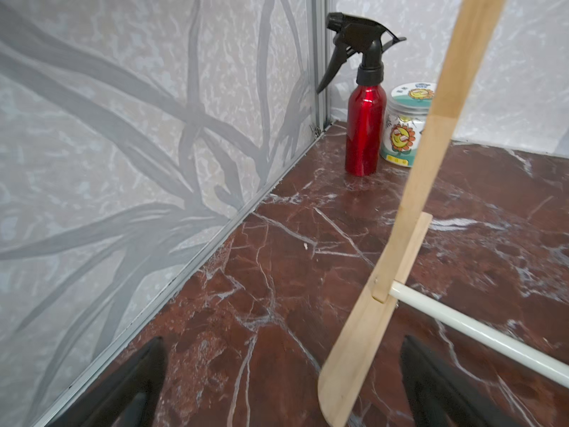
1. Depth to the surface at (447, 19), please. Roughly is fine.
34 cm
2. How far is the surface at (149, 99) from me, looking through this camera? Roughly is fine.
25 cm
3. Could you estimate how far the surface at (144, 389) is from the camera? Roughly is fine.
8 cm
4. Find the distance between the surface at (278, 305) and the camera. Roughly is fine.
24 cm
5. Could you check if the surface at (127, 85) is closer to the camera than 9 cm? Write 1 for yes and 0 for no.
0
6. Work out which of the surface at (436, 142) and the surface at (378, 256) is closer to the camera.
The surface at (436, 142)
7. How far apart are the surface at (127, 85) and the surface at (436, 142) in real space, point to point? Roughly is fine.
27 cm
